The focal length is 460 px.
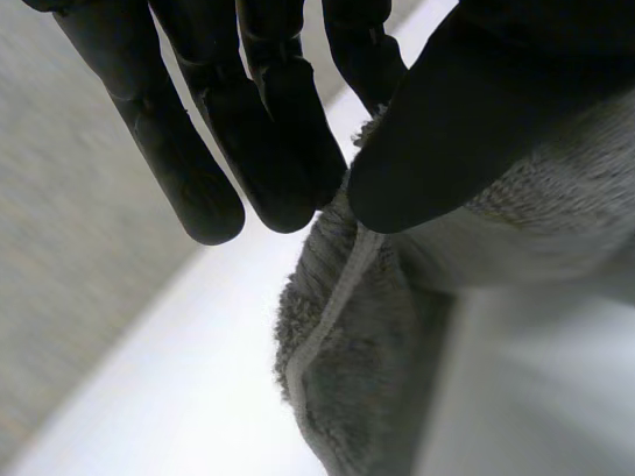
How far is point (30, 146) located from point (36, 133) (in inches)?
0.63

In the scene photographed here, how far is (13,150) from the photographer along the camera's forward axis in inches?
20.63

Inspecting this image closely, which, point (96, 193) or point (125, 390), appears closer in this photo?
point (125, 390)

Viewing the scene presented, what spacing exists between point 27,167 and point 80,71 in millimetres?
127

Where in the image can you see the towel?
[359,361]

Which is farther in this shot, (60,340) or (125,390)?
(60,340)

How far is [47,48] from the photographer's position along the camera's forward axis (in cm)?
52.5

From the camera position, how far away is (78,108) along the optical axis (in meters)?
0.546

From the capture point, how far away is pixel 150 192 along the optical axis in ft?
1.945

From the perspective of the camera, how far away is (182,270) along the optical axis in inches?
24.44

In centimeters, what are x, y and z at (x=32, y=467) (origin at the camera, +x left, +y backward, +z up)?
(31.7, -51.8, -25.6)

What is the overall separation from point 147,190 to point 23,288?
180mm

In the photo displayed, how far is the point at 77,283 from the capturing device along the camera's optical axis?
1.868 ft

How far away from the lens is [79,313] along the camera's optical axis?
574 millimetres

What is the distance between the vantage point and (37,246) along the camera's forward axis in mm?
546

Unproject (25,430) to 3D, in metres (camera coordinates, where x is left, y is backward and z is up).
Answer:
(0.354, -0.565, -0.234)

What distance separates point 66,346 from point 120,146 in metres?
0.256
